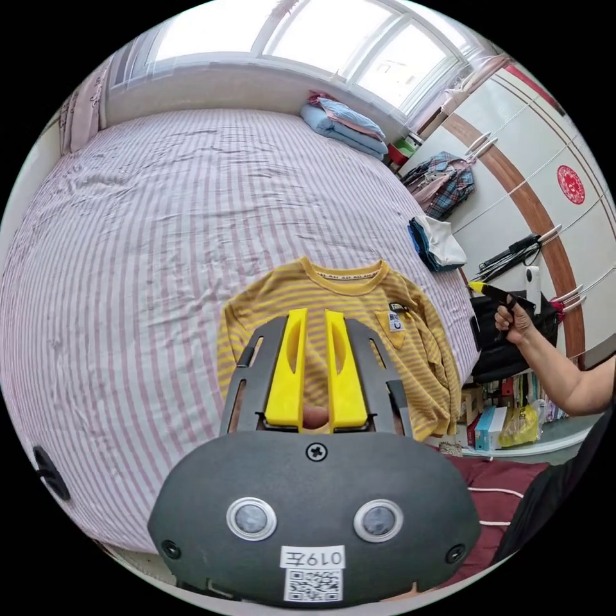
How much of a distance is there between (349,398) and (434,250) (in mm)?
756

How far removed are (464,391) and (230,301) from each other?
73.95 inches

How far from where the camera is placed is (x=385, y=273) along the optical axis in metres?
0.457

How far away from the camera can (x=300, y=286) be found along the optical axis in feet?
1.213

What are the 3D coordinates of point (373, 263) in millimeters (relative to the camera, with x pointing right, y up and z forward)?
(184, 144, 498)

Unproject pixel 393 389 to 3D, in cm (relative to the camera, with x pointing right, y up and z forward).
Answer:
(3.6, -3.4, 7.1)

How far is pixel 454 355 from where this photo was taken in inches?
20.67

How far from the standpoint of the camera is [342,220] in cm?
50.6

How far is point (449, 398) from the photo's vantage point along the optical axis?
0.409 meters

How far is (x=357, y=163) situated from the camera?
72.8 centimetres

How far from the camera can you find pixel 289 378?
77mm

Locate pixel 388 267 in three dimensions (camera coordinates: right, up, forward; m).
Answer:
(0.213, 0.125, 0.460)

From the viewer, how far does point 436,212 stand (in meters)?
1.067

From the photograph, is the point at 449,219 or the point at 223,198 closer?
the point at 223,198

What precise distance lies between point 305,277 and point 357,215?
34.8 centimetres

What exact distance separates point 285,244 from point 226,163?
0.378m

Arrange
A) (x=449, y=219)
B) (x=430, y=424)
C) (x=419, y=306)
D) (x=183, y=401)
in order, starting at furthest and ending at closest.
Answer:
1. (x=449, y=219)
2. (x=419, y=306)
3. (x=430, y=424)
4. (x=183, y=401)

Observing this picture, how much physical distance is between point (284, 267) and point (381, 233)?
1.362 feet

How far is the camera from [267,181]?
0.450 metres

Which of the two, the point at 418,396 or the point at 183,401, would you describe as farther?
the point at 418,396

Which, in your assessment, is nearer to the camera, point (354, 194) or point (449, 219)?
point (354, 194)

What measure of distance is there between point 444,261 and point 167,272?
34.60 inches

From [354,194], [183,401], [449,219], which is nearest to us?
[183,401]
